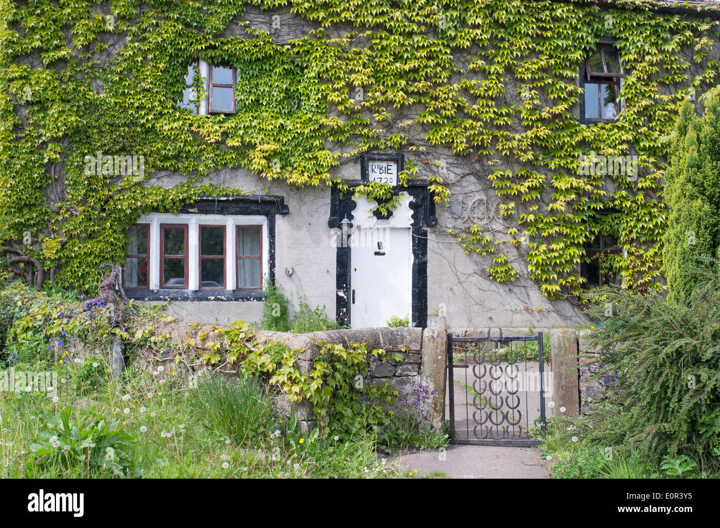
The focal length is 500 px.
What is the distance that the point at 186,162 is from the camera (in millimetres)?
8828

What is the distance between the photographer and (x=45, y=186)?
8578mm

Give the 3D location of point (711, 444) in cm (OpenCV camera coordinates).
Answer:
(249, 128, 351)

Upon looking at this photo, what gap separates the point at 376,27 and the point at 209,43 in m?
3.10

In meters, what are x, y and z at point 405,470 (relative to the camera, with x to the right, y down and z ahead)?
(0.37, 1.69, 4.07)

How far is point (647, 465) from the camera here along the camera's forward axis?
3.66 metres

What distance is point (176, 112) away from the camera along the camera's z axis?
28.9 feet

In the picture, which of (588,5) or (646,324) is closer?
(646,324)

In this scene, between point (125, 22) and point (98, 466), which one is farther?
point (125, 22)

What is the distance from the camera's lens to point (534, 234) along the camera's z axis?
9609mm

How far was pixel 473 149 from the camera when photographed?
968 centimetres

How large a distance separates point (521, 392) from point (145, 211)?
6854 mm

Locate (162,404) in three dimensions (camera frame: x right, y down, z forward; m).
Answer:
(-1.78, 1.27, 4.49)

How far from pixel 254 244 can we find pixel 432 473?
6168mm

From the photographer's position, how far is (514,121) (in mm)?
9742

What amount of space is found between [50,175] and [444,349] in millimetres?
7552

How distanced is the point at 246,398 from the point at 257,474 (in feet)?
2.19

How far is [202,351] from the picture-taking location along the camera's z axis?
488 centimetres

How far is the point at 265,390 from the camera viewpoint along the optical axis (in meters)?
4.30

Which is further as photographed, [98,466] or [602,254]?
[602,254]

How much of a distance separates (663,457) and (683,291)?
6104mm
